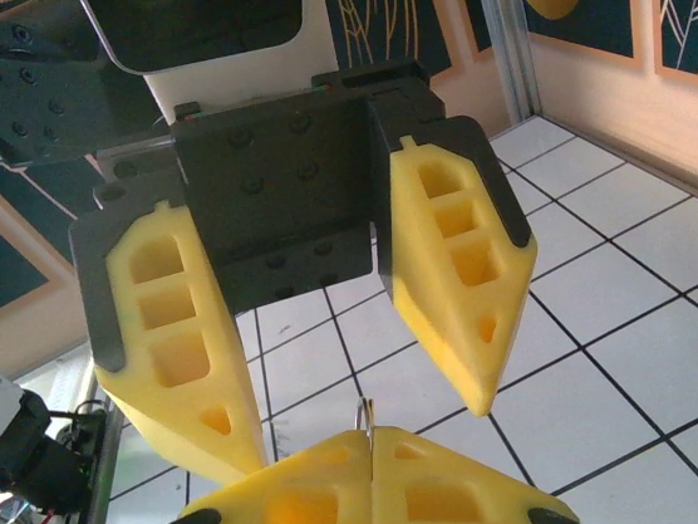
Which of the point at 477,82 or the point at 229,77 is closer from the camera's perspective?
the point at 229,77

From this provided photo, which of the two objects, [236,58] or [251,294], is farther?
[251,294]

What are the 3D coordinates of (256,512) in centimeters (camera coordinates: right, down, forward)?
(-1.2, 3.3, 6.5)

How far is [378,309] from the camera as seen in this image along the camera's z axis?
581 millimetres

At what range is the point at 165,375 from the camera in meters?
0.10

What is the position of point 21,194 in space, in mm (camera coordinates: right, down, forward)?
(-457, -95, 701)

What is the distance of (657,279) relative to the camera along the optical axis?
450 mm

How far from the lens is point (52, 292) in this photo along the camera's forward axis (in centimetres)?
78.2

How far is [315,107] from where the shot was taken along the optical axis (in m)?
0.13

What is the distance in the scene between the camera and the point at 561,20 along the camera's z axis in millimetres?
627

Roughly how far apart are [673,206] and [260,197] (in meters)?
0.52

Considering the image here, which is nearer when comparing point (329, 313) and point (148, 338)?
point (148, 338)

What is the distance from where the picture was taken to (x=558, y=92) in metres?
0.71

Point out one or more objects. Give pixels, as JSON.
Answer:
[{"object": "keyring", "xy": [365, 411]}]

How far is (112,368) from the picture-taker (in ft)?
0.32

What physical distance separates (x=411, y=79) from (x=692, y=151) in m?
0.51

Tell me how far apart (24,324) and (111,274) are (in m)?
0.84

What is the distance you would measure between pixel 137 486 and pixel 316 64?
54.1 cm
